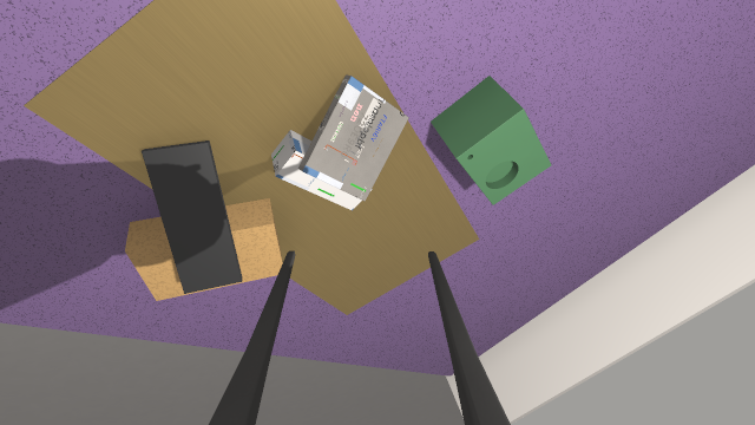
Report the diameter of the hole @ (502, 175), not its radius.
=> 3.6 cm.
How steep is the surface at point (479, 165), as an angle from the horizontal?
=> 0 degrees.
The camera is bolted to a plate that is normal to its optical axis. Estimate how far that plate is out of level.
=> 48 degrees.
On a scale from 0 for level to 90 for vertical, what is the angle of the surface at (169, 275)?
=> 0 degrees.
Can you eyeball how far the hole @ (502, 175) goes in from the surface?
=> 1.1 cm.
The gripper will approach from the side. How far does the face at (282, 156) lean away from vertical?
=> 1 degree.
